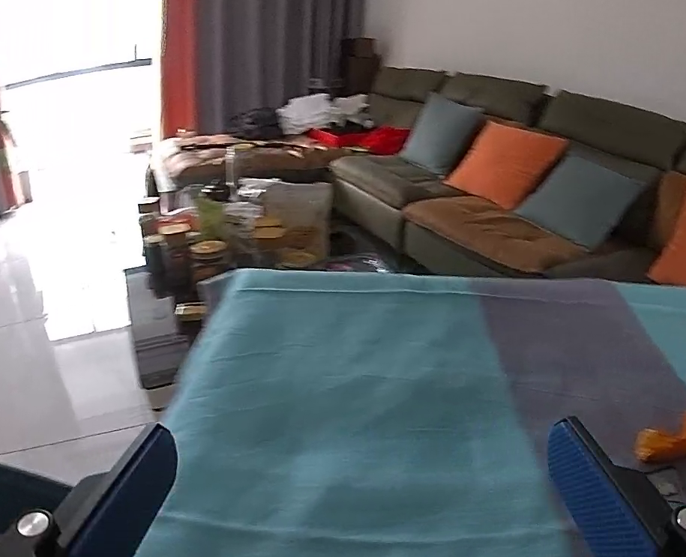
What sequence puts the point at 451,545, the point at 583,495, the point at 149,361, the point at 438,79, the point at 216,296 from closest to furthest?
the point at 583,495 < the point at 451,545 < the point at 216,296 < the point at 149,361 < the point at 438,79

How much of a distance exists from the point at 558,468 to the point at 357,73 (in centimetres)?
372.4

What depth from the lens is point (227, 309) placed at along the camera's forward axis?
38.8cm

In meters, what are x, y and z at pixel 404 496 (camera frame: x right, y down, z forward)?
(0.032, 0.117, 0.226)

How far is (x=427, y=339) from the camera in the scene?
358mm

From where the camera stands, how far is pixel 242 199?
1520 millimetres

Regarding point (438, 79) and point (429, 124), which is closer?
point (429, 124)

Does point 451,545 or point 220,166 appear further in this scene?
point 220,166

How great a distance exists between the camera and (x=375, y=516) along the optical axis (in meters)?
0.214

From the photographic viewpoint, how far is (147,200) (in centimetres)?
129.1

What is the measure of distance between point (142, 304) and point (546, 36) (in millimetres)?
2274

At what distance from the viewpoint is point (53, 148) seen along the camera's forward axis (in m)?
3.669

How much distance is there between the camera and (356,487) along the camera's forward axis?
0.231m

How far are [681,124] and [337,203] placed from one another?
170.9cm

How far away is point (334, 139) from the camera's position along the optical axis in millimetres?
2673

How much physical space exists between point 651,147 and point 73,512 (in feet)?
6.459

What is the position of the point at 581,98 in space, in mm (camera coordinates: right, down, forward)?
(1076, -833, 1788)

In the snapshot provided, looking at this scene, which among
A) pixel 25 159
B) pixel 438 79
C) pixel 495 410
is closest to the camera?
pixel 495 410

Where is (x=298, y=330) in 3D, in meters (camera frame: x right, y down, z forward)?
(-0.035, 0.041, 0.361)

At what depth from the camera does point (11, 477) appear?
10.38 inches

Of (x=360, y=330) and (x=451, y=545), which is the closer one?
(x=451, y=545)

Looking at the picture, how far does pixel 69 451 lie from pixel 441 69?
9.683 feet

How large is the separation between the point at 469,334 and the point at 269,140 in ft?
8.851
